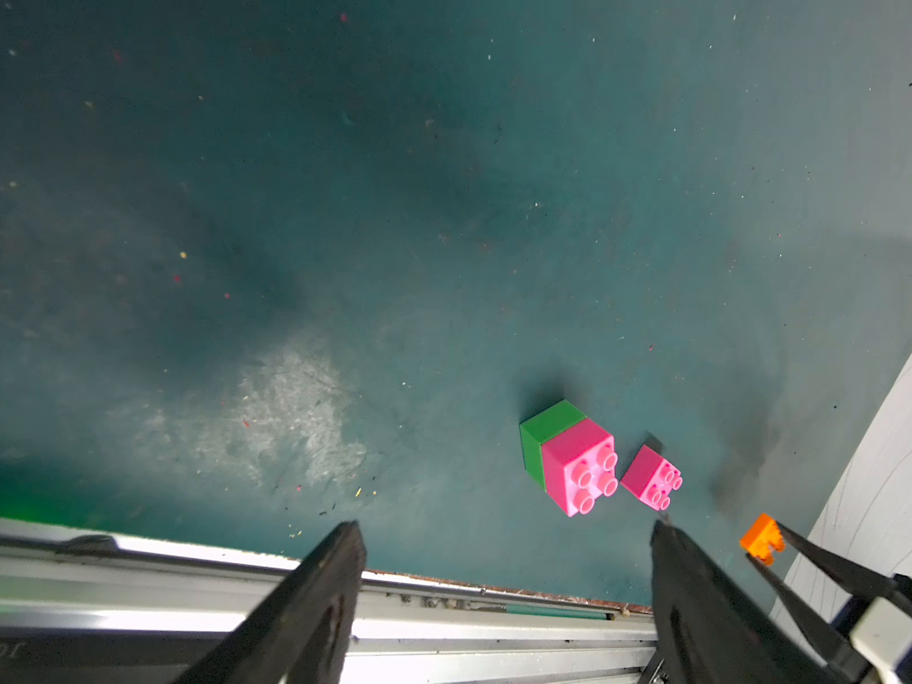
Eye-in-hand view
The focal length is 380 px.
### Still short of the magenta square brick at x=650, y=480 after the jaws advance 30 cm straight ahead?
No

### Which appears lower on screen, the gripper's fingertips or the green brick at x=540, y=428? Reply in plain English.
In the picture, the gripper's fingertips appear lower than the green brick at x=540, y=428.

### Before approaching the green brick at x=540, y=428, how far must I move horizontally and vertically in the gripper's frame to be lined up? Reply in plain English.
To center the green brick at x=540, y=428 on the tool axis, the gripper moves 1.5 cm to the right and 4.5 cm down.

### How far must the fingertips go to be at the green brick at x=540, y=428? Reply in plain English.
Around 10.6 cm, I'd say.

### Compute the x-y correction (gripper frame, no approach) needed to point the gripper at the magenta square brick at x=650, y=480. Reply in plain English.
It's 9.8 cm to the right and 12.1 cm down in the gripper's frame.

